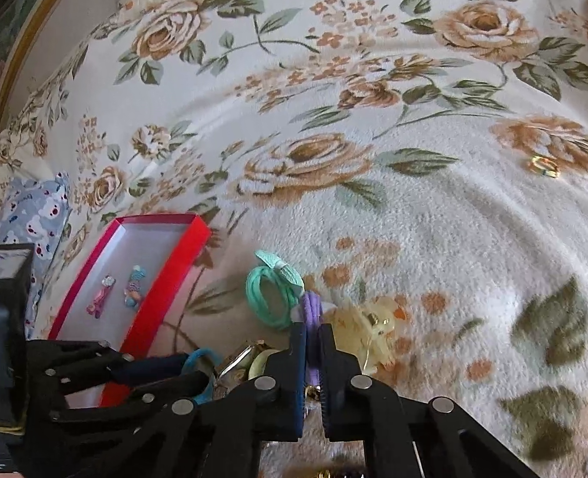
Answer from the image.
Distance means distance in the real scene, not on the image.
[INFO] direct distance point (504, 349)–point (451, 380): 3 cm
[INFO] lens-to-point (491, 126) distance: 19 cm
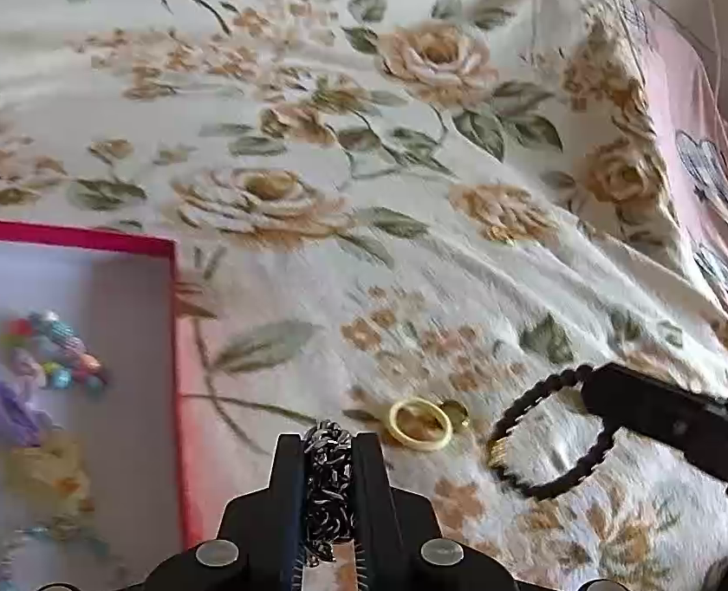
[INFO] direct distance point (126, 450)–point (369, 469): 21 cm
[INFO] lens-to-point (375, 335) distance: 39 cm
